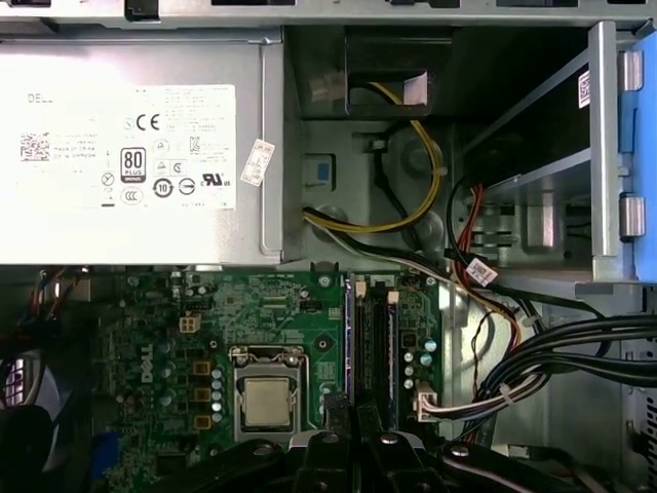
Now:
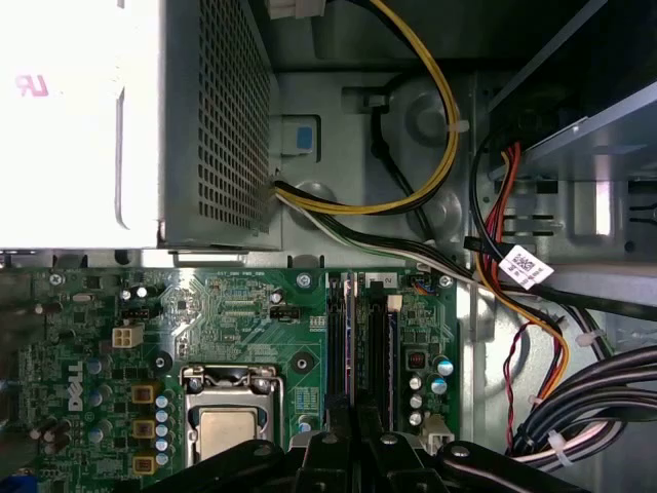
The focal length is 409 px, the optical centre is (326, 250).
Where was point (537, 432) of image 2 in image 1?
[493, 385]
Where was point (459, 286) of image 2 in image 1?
[441, 284]
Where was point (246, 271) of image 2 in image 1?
[280, 274]
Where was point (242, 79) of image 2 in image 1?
[295, 146]
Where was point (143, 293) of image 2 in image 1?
[202, 290]
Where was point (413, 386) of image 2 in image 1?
[407, 359]
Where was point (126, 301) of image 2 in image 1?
[189, 297]
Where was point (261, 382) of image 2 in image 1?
[291, 358]
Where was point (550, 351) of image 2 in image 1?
[509, 333]
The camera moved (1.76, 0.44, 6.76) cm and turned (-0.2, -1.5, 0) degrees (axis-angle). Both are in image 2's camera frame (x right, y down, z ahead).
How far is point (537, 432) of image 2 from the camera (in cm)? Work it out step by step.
Match in image 1: (493, 385)
Lens distortion: small
Without the rotation = (493, 385) rotated by (0.2, 1.5, 0) degrees = (505, 385)
Shift in y = 385 - 432 = -47 px
Pixels from centre = 385 - 250 = 135 px
Depth = (focal length * move down - pixels from centre * move ahead) / shift = (409 * 0.44 - 135 * 6.76) / (-47) = (179.96 - 912.6) / (-47) = -732.64 / (-47) = 15.6 cm
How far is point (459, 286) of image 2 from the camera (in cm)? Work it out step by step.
Match in image 1: (441, 284)
Lens distortion: small
Without the rotation = (441, 284) rotated by (0.2, 1.5, 0) degrees = (453, 283)
Shift in x = 453 - 459 = -6 px, too small to triangulate
Depth by eye ≈ 21.5 cm
